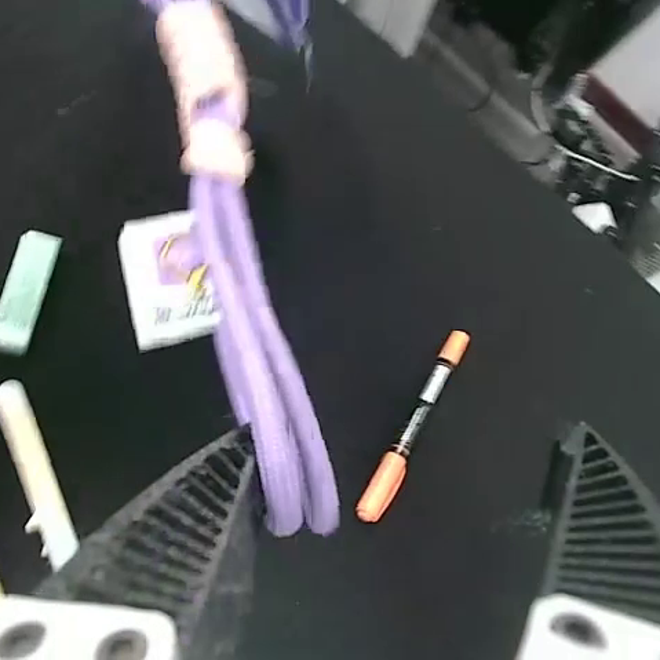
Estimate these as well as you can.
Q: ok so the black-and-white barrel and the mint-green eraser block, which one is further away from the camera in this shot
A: The black-and-white barrel is more distant.
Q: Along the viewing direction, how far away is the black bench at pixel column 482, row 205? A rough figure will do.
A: It's 441 mm away.
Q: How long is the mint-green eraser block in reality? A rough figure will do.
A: Somewhere around 63 mm.
